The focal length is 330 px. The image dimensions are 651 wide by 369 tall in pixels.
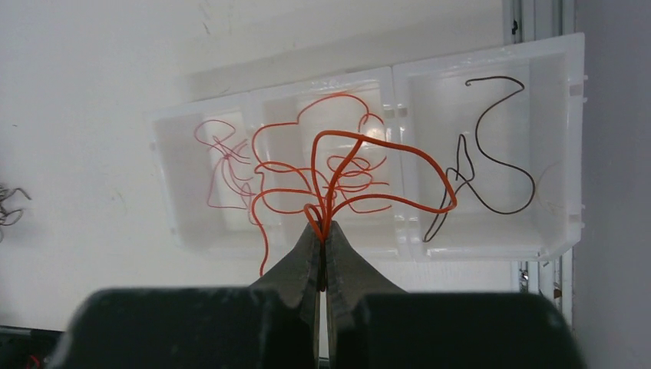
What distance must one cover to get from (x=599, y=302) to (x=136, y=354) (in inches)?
15.58

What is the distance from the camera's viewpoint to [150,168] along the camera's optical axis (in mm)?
433

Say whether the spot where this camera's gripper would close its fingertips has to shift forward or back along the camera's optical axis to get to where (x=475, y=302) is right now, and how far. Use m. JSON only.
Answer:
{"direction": "back", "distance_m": 0.117}

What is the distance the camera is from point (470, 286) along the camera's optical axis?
346mm

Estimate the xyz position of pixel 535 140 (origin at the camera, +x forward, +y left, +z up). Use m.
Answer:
(0.275, -0.175, 0.039)

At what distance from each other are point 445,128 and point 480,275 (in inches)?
6.14

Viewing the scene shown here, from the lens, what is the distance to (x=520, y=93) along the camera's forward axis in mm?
285

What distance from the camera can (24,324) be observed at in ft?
2.02

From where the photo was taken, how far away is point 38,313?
59.5 cm

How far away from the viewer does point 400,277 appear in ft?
1.21

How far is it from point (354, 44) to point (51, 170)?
19.08 inches

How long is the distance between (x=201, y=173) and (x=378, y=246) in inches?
8.52

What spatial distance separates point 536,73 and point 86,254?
2.067 ft

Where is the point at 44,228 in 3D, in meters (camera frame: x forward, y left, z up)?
(0.530, 0.456, -0.066)

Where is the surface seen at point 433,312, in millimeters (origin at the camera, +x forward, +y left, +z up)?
(32, -10, -12)

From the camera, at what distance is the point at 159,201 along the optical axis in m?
0.44

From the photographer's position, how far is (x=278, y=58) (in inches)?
13.60

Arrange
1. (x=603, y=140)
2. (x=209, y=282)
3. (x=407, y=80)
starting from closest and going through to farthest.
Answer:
(x=407, y=80), (x=603, y=140), (x=209, y=282)

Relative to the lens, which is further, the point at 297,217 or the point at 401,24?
the point at 297,217

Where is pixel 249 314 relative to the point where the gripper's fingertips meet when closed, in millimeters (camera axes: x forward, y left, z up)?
(-118, 6, 6)

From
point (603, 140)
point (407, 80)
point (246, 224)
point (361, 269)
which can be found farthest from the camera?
point (246, 224)

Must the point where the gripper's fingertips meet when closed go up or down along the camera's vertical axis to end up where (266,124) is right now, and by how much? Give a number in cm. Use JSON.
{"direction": "up", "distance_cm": 7.3}

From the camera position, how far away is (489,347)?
3.0 centimetres

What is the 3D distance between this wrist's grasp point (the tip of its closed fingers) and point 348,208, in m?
0.21

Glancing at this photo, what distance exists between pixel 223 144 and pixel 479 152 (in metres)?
0.28

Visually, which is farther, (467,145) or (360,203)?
(360,203)

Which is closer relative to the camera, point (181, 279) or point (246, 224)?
point (246, 224)
